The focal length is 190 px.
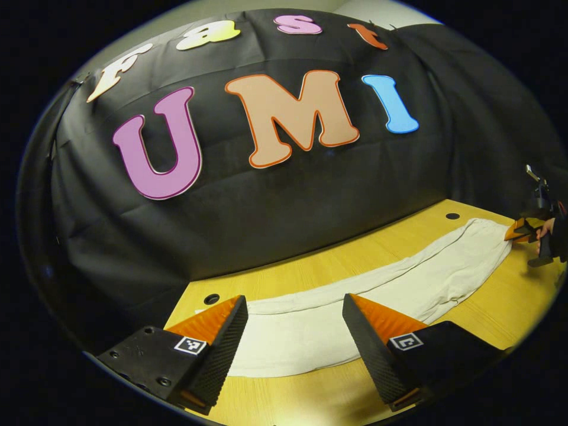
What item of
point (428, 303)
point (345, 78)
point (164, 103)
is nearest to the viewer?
point (428, 303)

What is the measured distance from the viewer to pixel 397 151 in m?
0.51

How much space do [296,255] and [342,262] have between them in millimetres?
162

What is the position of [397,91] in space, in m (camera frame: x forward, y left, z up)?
(0.434, -0.381, 0.484)

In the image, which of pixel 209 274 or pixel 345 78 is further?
pixel 209 274

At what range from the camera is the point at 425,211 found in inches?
22.94

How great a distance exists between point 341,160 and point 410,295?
1.374ft

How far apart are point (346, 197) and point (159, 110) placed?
23.73 inches

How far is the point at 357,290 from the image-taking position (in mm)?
334

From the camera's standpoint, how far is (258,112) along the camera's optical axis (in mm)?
408

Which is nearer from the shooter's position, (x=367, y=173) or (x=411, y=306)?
(x=411, y=306)

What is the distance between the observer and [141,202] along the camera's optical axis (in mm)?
426

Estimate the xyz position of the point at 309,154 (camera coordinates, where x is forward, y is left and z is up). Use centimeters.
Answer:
(47.4, -6.5, 17.5)

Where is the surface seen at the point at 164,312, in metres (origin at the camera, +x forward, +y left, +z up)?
(0.524, 0.468, -0.424)

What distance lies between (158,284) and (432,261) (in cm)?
83.2

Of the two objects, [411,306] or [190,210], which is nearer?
[411,306]

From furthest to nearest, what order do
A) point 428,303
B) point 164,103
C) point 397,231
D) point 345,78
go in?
point 397,231
point 345,78
point 164,103
point 428,303

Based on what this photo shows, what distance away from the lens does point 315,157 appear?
1.575 ft

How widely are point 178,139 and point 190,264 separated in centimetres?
42.5

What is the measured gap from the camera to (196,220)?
1.588ft

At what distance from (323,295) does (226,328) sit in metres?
0.31

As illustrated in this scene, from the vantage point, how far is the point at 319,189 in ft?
1.69

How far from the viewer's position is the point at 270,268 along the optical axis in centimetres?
56.4
